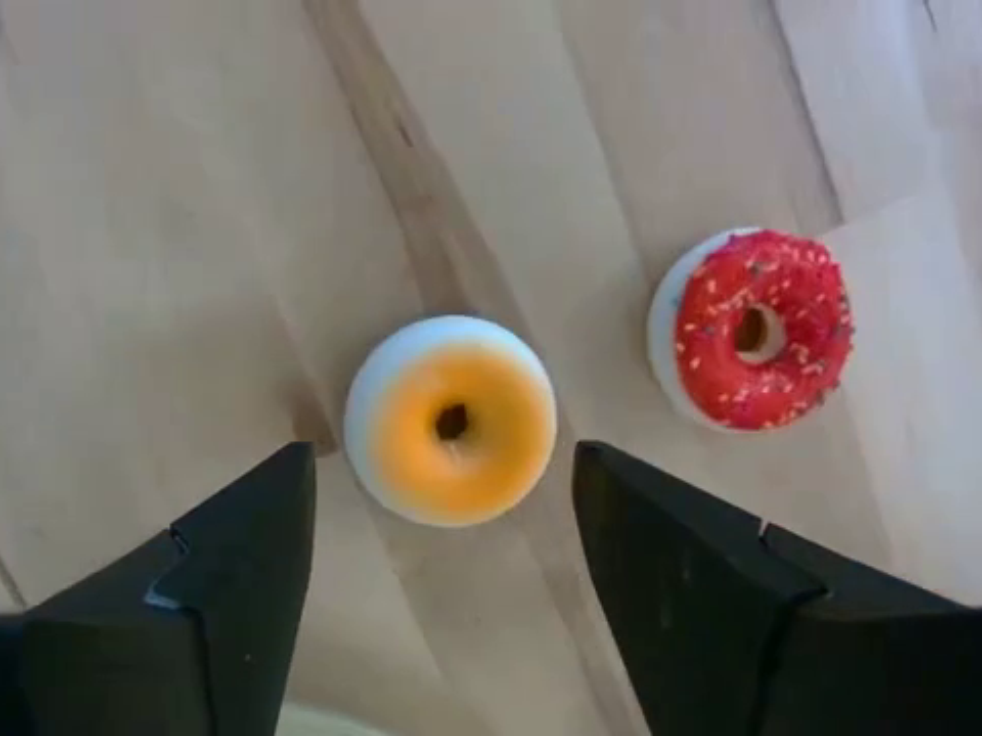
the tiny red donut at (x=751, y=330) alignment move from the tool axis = 7.5 centimeters right, then 0.8 centimeters up
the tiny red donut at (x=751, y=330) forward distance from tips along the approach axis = 5.6 centimeters
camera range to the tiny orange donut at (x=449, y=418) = 15.7 centimeters
